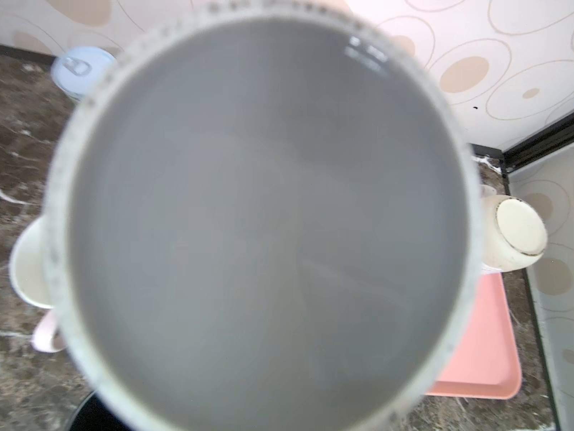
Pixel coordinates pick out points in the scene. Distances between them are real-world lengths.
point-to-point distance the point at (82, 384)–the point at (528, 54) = 65.5 cm
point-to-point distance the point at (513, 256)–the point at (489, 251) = 2.0 cm
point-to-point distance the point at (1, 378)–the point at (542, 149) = 80.7 cm
